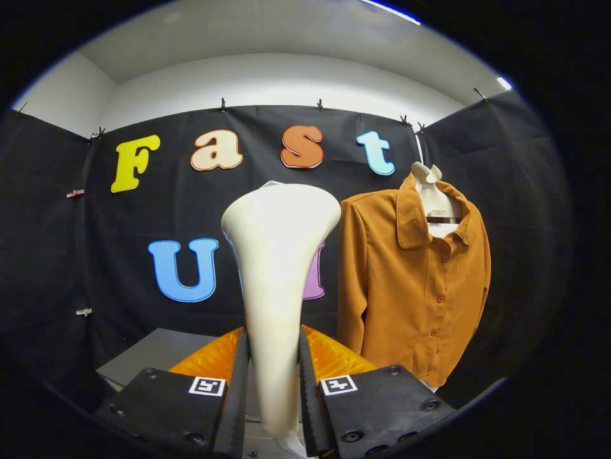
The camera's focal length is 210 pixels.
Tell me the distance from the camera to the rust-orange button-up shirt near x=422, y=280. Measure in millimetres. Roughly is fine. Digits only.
355
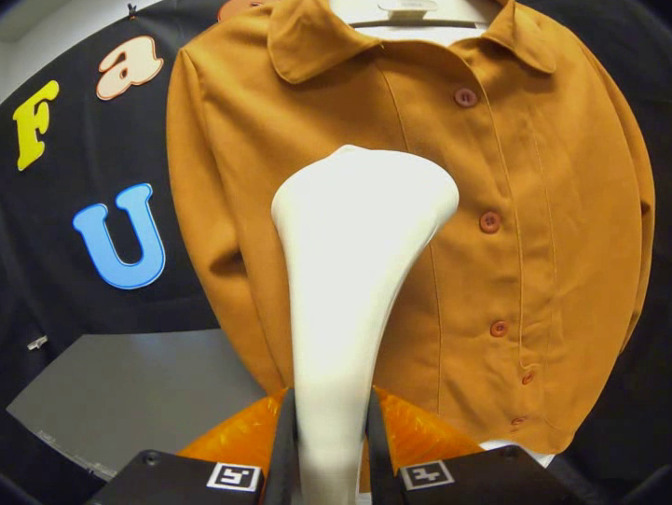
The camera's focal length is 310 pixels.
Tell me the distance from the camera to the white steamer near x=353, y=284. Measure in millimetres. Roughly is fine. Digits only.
125
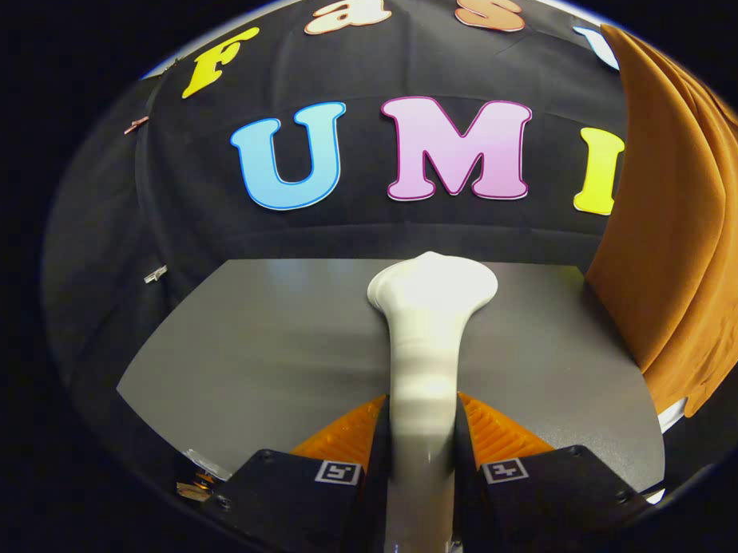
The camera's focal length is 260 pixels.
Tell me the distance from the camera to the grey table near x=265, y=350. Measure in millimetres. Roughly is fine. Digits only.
239
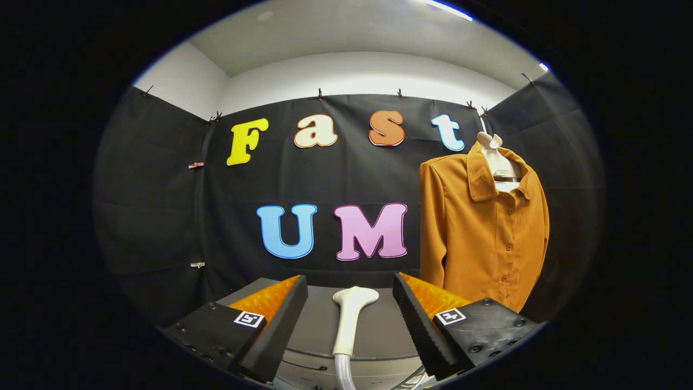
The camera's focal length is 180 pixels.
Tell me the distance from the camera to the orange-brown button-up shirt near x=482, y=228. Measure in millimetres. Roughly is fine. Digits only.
307
